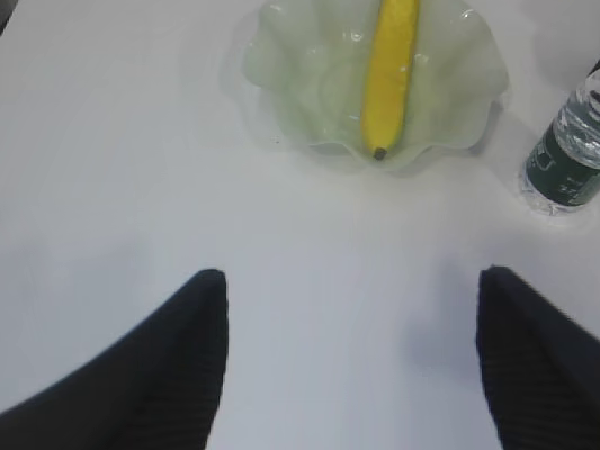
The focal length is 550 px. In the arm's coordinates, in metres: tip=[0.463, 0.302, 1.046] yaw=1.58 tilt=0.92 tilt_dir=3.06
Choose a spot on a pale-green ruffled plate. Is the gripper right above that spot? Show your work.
Pale-green ruffled plate: pixel (309, 51)
Going straight down, the gripper lands at: (295, 433)
Error right in the picture ≈ -0.005 m (measured in the arm's xy plane; from this camera angle, the point appears right of the landing spot)
Error up in the picture ≈ 0.316 m
Picture right, in the arm's axes = (cos(yaw), sin(yaw)) = (cos(1.58), sin(1.58)) = (-0.009, 1.000)
Picture up, in the arm's axes = (-sin(yaw), cos(yaw)) = (-1.000, -0.009)
Move = error right × picture right + error up × picture up = -0.005 × (-0.009, 1.000) + 0.316 × (-1.000, -0.009) = (-0.316, -0.008) m
Target = tip + move = (0.463, 0.302) + (-0.316, -0.008) = (0.147, 0.294) m
Length of the move = √((-0.316)² + (-0.008)²) = 0.316 m
Lined up (within 0.02 m)? 0.316 ≥ 0.02, so no
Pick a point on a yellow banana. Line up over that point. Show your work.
Yellow banana: pixel (393, 42)
Going straight down, the gripper lands at: (295, 433)
Error right in the picture ≈ 0.067 m
Error up in the picture ≈ 0.305 m
Picture right, in the arm's axes = (cos(yaw), sin(yaw)) = (cos(1.58), sin(1.58)) = (-0.009, 1.000)
Picture up, in the arm's axes = (-sin(yaw), cos(yaw)) = (-1.000, -0.009)
Move = error right × picture right + error up × picture up = 0.067 × (-0.009, 1.000) + 0.305 × (-1.000, -0.009) = (-0.306, 0.064) m
Target = tip + move = (0.463, 0.302) + (-0.306, 0.064) = (0.157, 0.366) m
Length of the move = √((-0.306)² + 0.064²) = 0.313 m
Lined up already (within 0.02 m)? 0.313 ≥ 0.02, so no
